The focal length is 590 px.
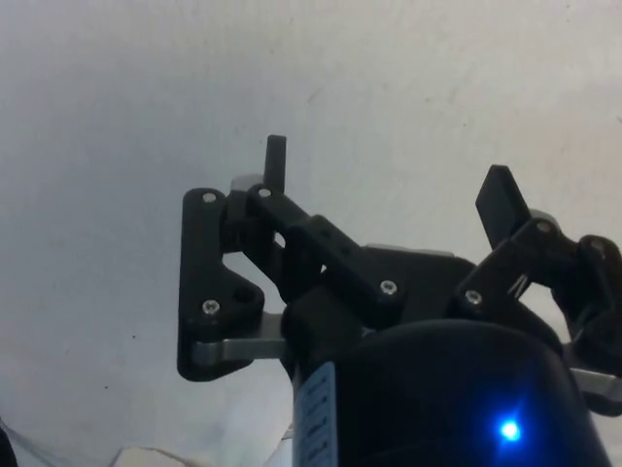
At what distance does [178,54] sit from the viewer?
1.314 feet

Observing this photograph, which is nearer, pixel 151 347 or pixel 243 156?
pixel 243 156

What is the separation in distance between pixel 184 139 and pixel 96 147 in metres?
0.066

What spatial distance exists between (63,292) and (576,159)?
44.5 centimetres

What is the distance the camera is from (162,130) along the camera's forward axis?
17.14 inches

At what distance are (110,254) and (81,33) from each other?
188 millimetres

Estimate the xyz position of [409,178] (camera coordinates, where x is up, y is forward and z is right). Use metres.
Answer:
(0.051, 0.462, 0.076)

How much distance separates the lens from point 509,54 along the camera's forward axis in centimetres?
40.3

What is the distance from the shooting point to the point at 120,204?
0.475 m

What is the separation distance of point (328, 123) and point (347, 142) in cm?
2.2

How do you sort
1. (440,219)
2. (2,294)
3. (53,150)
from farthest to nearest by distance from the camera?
(2,294) > (440,219) > (53,150)

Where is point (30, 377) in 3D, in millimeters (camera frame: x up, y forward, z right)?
(-136, 608, -287)

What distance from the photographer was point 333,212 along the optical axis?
0.482 meters

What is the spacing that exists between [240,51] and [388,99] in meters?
0.108

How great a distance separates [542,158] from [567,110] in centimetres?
4.0

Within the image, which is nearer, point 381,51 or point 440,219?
point 381,51

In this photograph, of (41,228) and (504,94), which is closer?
(504,94)

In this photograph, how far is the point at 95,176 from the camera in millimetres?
459

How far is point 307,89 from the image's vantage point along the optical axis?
41.6 centimetres

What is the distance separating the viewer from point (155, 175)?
45.9 centimetres

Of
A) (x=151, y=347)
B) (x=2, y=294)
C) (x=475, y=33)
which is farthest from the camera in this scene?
(x=151, y=347)

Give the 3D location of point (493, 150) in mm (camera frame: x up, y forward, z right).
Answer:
(71, 448, 136)

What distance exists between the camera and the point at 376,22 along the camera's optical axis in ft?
1.274
